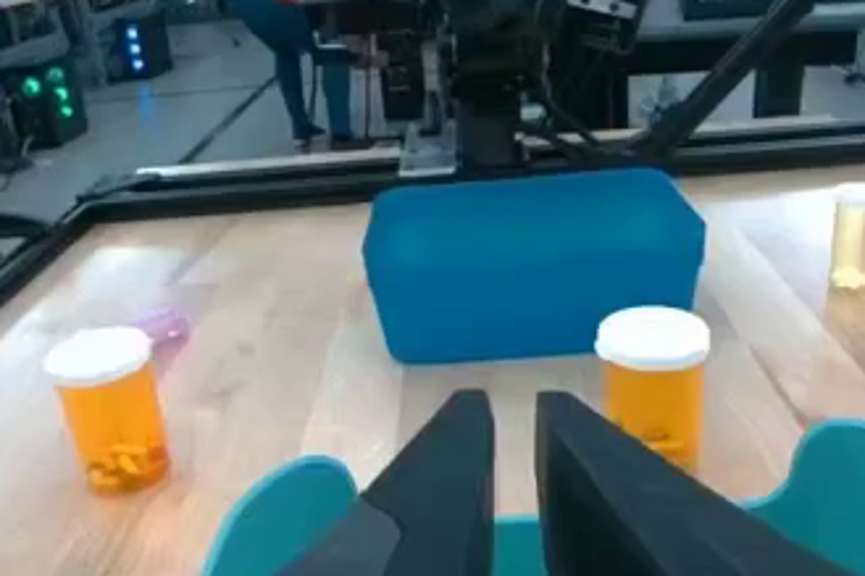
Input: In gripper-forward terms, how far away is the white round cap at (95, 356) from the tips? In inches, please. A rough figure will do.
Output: 10 in
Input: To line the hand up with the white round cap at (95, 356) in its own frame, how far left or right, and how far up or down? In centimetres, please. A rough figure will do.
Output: 16 cm left and 10 cm down
